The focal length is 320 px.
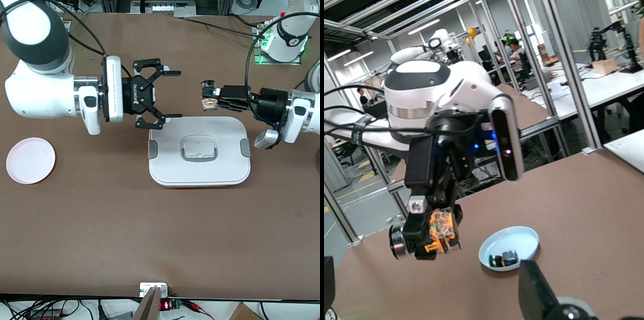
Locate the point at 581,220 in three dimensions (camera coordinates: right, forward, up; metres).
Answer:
(0.284, 0.962, -0.177)

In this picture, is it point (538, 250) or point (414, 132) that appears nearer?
point (414, 132)

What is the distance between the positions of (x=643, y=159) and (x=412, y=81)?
978 millimetres

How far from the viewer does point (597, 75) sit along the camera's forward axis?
2582 millimetres

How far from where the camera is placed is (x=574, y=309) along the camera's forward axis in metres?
0.11

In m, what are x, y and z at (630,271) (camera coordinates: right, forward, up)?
(0.321, 0.736, -0.247)

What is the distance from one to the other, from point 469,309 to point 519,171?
0.54 metres

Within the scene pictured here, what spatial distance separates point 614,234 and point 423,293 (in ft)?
1.81

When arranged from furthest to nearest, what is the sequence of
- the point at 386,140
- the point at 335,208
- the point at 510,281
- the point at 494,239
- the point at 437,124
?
1. the point at 335,208
2. the point at 494,239
3. the point at 510,281
4. the point at 386,140
5. the point at 437,124

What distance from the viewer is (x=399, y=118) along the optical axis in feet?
1.43

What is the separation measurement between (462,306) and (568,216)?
1.374 feet

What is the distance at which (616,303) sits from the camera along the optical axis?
2.210ft

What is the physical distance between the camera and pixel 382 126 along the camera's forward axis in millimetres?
470

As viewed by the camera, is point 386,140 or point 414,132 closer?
point 414,132

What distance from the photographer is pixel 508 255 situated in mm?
897

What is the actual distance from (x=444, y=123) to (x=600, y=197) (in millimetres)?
761

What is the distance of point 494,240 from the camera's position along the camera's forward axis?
3.287 feet

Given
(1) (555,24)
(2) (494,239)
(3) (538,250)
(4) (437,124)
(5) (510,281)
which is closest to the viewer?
(4) (437,124)

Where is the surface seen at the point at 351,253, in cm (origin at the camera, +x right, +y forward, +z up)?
(-57.9, 132.3, -40.6)

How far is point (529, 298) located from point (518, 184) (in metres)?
1.21

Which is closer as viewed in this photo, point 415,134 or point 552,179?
point 415,134

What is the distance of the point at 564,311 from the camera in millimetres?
109

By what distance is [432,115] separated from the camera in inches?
16.52
